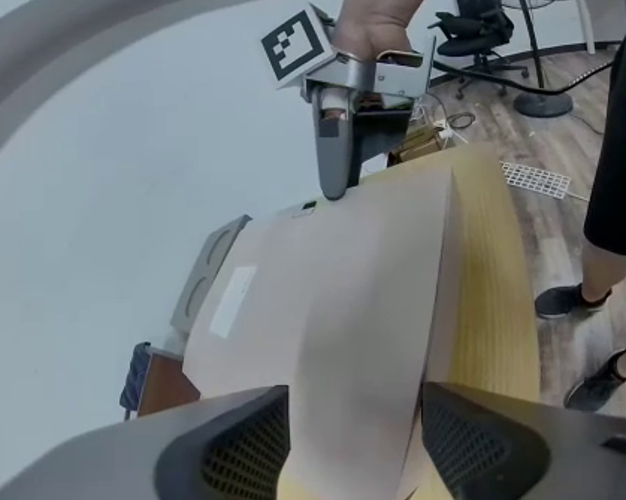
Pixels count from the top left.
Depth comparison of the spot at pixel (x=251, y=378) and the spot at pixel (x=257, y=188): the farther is the spot at pixel (x=257, y=188).
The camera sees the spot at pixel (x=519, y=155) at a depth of 0.905 m.
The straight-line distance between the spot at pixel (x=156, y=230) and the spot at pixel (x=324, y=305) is 0.494 m.
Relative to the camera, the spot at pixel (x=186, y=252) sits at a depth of 0.523 m.
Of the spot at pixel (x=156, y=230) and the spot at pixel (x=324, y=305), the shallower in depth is the spot at pixel (x=324, y=305).
